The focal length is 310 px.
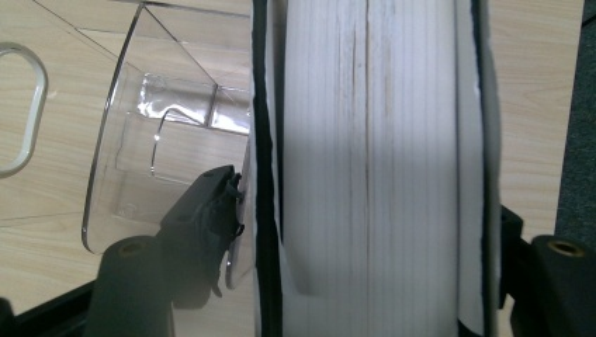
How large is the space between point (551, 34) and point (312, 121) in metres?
0.314

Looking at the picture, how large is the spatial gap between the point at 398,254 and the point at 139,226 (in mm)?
284

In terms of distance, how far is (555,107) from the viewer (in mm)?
258

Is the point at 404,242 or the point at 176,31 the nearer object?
the point at 404,242

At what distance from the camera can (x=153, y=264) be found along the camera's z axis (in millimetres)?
60

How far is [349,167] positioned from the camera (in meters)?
0.061

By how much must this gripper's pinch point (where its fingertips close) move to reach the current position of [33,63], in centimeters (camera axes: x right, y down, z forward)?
(-17.6, -7.2, 7.9)

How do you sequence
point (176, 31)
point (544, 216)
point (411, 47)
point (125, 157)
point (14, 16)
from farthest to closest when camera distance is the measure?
point (14, 16) → point (125, 157) → point (544, 216) → point (176, 31) → point (411, 47)

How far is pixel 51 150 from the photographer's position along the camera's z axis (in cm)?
30.2

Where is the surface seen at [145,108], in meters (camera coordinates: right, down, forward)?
(-0.147, -0.057, 0.293)

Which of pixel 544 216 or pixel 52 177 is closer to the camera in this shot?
pixel 544 216

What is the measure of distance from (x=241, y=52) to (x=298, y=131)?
0.250 metres

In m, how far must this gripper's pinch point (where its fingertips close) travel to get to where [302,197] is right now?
0.050

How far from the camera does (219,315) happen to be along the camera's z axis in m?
0.273

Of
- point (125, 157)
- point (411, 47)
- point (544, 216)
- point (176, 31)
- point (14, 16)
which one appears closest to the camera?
point (411, 47)

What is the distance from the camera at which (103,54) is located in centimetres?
30.3

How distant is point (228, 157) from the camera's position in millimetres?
282

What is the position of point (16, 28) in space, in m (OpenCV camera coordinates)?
(-0.291, -0.144, 0.315)

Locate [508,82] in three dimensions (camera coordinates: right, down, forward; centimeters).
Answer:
(18.3, -7.5, 26.3)

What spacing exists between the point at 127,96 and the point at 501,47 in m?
0.349

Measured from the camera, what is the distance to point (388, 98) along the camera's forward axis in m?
0.064

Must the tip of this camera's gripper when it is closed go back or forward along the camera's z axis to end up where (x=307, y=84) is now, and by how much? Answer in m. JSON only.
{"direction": "back", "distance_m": 0.037}

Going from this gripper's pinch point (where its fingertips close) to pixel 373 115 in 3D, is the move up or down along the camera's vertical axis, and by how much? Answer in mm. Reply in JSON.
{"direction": "up", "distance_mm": 17}

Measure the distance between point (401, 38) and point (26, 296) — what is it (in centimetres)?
39.7

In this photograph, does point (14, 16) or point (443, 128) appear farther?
point (14, 16)

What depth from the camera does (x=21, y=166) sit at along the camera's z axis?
193mm

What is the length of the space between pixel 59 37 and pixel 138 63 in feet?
0.303
